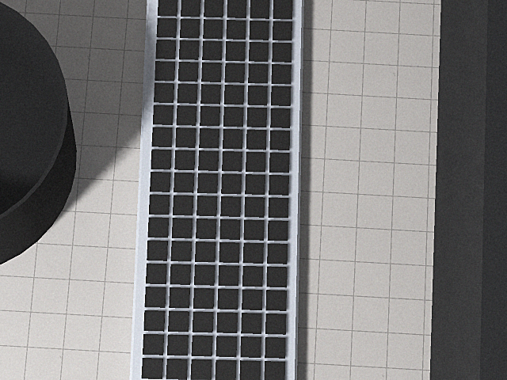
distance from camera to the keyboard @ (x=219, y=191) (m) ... 1.48
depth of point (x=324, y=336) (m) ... 1.46
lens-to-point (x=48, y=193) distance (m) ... 1.42
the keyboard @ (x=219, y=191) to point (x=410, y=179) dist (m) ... 0.16
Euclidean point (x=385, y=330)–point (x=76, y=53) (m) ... 0.34
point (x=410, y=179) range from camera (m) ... 1.50
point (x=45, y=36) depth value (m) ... 1.54
